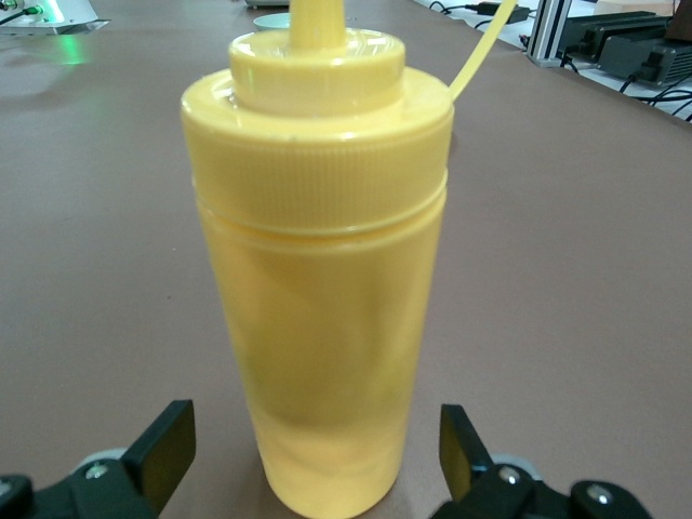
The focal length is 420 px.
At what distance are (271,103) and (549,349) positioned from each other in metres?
0.220

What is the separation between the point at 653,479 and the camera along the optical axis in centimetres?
18.1

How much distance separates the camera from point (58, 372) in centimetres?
22.8

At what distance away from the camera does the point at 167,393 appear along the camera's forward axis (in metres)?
0.217

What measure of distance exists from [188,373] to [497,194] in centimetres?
29.5

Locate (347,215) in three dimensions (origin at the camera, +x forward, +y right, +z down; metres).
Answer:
(0.081, 0.000, -0.009)

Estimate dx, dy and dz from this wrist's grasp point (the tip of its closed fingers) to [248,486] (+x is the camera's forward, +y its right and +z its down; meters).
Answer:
(0.016, -0.033, 0.038)

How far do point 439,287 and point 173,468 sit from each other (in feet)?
0.637

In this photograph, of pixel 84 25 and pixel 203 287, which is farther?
pixel 84 25

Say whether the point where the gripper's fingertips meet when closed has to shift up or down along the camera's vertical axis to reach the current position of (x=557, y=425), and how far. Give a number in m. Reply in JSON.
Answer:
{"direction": "down", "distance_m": 0.020}

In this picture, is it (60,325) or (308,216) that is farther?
(60,325)

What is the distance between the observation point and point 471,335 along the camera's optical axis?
24.6cm

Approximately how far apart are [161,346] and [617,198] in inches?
15.27

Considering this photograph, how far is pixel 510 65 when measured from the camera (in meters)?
0.745

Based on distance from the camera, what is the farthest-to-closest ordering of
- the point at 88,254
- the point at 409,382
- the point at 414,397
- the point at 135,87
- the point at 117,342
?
the point at 135,87 > the point at 88,254 > the point at 117,342 > the point at 414,397 > the point at 409,382

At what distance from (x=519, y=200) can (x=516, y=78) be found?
41.1 cm

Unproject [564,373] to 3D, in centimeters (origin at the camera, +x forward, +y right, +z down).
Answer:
(22.4, 11.7, 6.1)

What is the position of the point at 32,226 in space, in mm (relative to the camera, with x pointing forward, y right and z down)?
(341, -260, -28)

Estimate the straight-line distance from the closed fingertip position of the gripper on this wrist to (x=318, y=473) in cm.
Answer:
2.3

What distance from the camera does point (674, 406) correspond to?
209mm

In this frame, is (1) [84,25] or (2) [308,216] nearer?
(2) [308,216]

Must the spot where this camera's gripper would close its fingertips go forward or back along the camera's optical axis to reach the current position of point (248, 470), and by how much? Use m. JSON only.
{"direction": "forward", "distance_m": 0.021}

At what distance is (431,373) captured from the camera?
225mm

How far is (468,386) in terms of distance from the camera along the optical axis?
21.8 centimetres

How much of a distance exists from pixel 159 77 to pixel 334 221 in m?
0.738

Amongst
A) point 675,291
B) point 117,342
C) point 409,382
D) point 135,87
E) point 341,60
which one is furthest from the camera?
point 135,87

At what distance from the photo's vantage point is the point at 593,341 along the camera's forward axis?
0.242 meters
